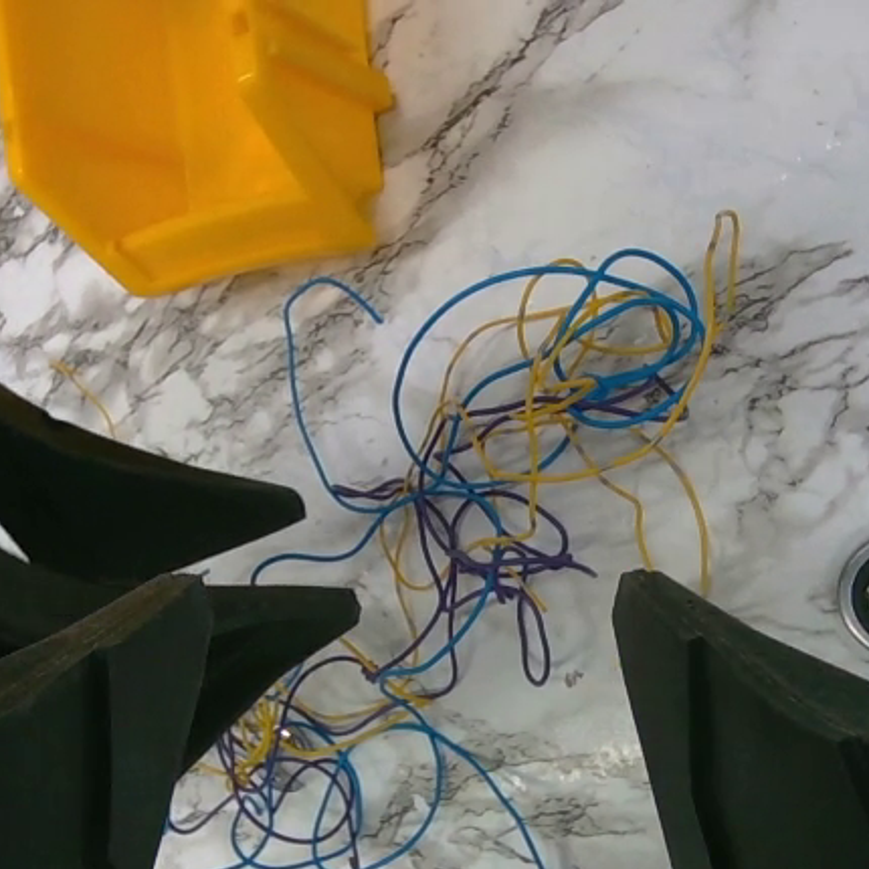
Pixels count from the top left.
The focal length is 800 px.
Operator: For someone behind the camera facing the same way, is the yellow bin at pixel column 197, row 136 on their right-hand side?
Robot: no
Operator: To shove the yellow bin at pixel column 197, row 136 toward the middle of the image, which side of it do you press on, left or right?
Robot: left
